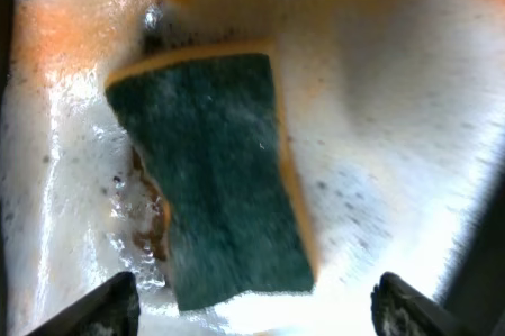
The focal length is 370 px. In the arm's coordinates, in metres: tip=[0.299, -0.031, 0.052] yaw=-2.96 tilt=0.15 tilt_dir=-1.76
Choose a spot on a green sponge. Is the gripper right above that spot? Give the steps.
Green sponge: at (214, 180)
Where the gripper would land: (248, 237)
Gap right in the image ≈ -0.012 m
Gap up in the image ≈ 0.020 m
Image right, in the arm's axes = (cos(yaw), sin(yaw)) = (cos(-2.96), sin(-2.96)) = (-0.984, -0.181)
Image up, in the arm's axes = (-sin(yaw), cos(yaw)) = (0.181, -0.984)
Move = gap right × image right + gap up × image up = -0.012 × (-0.984, -0.181) + 0.020 × (0.181, -0.984) = (0.015, -0.018) m
Goal = tip + move = (0.299, -0.031) + (0.015, -0.018) = (0.314, -0.049) m
Length of the move = √(0.015² + (-0.018)²) = 0.023 m
Lined up (within 0.02 m)? 0.023 ≥ 0.02, so no
